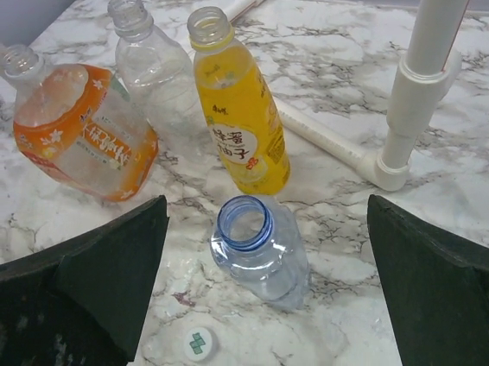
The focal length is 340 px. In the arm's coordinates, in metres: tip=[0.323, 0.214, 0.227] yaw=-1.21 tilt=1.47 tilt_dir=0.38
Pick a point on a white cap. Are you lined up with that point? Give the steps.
White cap: at (200, 343)
Spot straight below the gripper: (308, 306)
Error right in the picture ≈ -0.099 m
Error up in the picture ≈ -0.031 m
Picture right, in the arm's axes = (cos(yaw), sin(yaw)) = (cos(-1.21), sin(-1.21)) = (0.353, -0.936)
Picture up, in the arm's axes = (-sin(yaw), cos(yaw)) = (0.936, 0.353)
Move = error right × picture right + error up × picture up = -0.099 × (0.353, -0.936) + (-0.031) × (0.936, 0.353) = (-0.064, 0.082) m
Goal = tip + move = (0.323, 0.214) + (-0.064, 0.082) = (0.259, 0.296) m
Length of the move = √((-0.064)² + 0.082²) = 0.104 m
Lined up (within 0.02 m)? 0.104 ≥ 0.02, so no
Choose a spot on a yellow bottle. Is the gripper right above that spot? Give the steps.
Yellow bottle: at (240, 111)
Spot straight below the gripper: (308, 306)
Error right in the picture ≈ -0.035 m
Error up in the picture ≈ 0.117 m
Picture right, in the arm's axes = (cos(yaw), sin(yaw)) = (cos(-1.21), sin(-1.21)) = (0.353, -0.936)
Picture up, in the arm's axes = (-sin(yaw), cos(yaw)) = (0.936, 0.353)
Move = error right × picture right + error up × picture up = -0.035 × (0.353, -0.936) + 0.117 × (0.936, 0.353) = (0.097, 0.074) m
Goal = tip + move = (0.323, 0.214) + (0.097, 0.074) = (0.420, 0.288) m
Length of the move = √(0.097² + 0.074²) = 0.122 m
Lined up (within 0.02 m)? 0.122 ≥ 0.02, so no
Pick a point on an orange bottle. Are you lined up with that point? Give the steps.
Orange bottle: at (78, 129)
Spot straight below the gripper: (308, 306)
Error right in the picture ≈ -0.200 m
Error up in the picture ≈ 0.139 m
Picture right, in the arm's axes = (cos(yaw), sin(yaw)) = (cos(-1.21), sin(-1.21)) = (0.353, -0.936)
Picture up, in the arm's axes = (-sin(yaw), cos(yaw)) = (0.936, 0.353)
Move = error right × picture right + error up × picture up = -0.200 × (0.353, -0.936) + 0.139 × (0.936, 0.353) = (0.060, 0.236) m
Goal = tip + move = (0.323, 0.214) + (0.060, 0.236) = (0.383, 0.450) m
Length of the move = √(0.060² + 0.236²) = 0.244 m
Lined up (within 0.02 m)? 0.244 ≥ 0.02, so no
